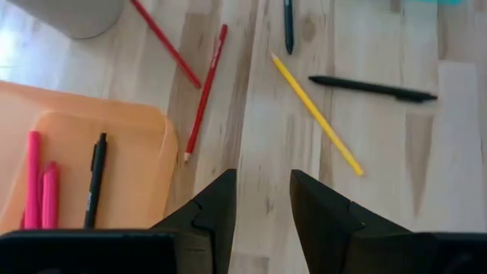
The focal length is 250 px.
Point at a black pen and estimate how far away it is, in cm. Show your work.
Pixel: (405, 94)
Endpoints: (310, 76), (431, 100)
Size in pixels = sqrt((431 - 310)^2 + (100 - 76)^2) = 123 px
True size ≈ 14.0 cm
Distance from the camera = focal length * true size / size in pixels = 250 * 14.0 / 123 = 28.5 cm
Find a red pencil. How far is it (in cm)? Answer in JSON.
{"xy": [210, 76], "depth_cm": 28.5}
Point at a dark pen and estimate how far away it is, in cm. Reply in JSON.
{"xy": [290, 17], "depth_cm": 29.8}
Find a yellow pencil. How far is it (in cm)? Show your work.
Pixel: (303, 96)
Endpoints: (271, 53), (362, 174)
Size in pixels = sqrt((362 - 271)^2 + (174 - 53)^2) = 151 px
True size ≈ 17.1 cm
Distance from the camera = focal length * true size / size in pixels = 250 * 17.1 / 151 = 28.3 cm
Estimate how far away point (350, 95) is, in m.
0.28
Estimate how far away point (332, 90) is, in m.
0.28
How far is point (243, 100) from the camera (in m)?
0.28
